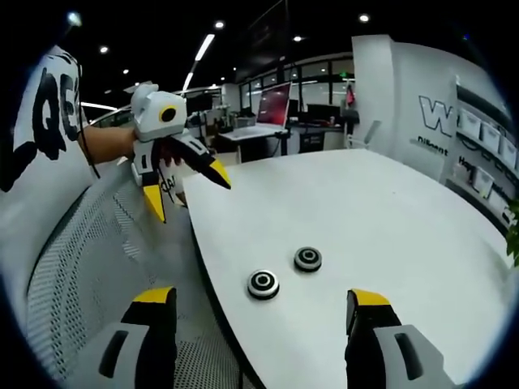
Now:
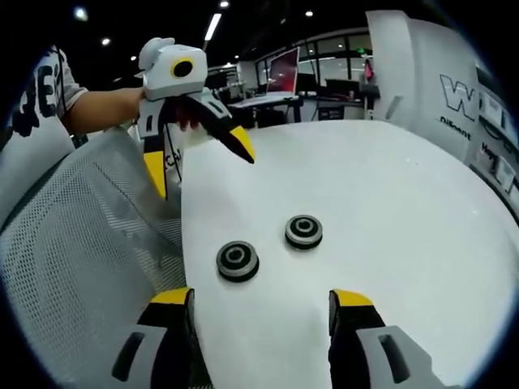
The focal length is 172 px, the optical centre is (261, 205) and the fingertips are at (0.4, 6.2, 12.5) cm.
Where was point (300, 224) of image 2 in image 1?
[306, 254]
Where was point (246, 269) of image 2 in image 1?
[271, 290]
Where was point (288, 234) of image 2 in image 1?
[297, 262]
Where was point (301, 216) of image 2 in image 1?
[305, 248]
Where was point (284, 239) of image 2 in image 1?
[293, 265]
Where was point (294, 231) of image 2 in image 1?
[302, 259]
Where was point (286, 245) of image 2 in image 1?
[296, 270]
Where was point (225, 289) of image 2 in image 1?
[255, 306]
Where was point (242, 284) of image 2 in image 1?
[268, 301]
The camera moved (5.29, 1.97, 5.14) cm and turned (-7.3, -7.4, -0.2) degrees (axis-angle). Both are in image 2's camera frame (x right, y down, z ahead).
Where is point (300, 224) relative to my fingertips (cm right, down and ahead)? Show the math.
Same point in image 1: (306, 254)
Lens distortion: too large to triangulate
Depth by eye: about 18.6 cm
Right of the camera = (x - centre x) * depth / focal length = (300 - 261) * 18.6 / 172 = 4.2 cm
Down from the camera = (y - centre y) * depth / focal length = (224 - 205) * 18.6 / 172 = 2.1 cm
Offset = (right, down, depth) - fingertips = (4.2, 2.1, 18.6) - (0.4, 6.2, 12.5) = (3.8, -4.1, 6.1) cm
Is that point where the fingertips would close? no
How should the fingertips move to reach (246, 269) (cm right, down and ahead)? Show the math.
Same point in image 1: (271, 290)
Lens distortion: small
Corrected for the turn = (271, 290) rotated by (7.3, 7.4, 0.2) degrees = (292, 265)
Disparity in x = 292 - 246 = 46 px
Pixels from centre = 292 - 261 = 31 px
Depth = (focal length * move right - pixels from centre * move ahead) / disparity = (172 * 5.29 - 31 * 5.14) / 46 = (909.88 - 159.34) / 46 = 750.54 / 46 = 16.3 cm
Right of the camera: about -1.5 cm
Down from the camera: about 6.4 cm
Offset = (right, down, depth) - fingertips = (-1.5, 6.4, 16.3) - (0.4, 6.2, 12.5) = (-1.9, 0.2, 3.8) cm
Is that point where the fingertips would close? no
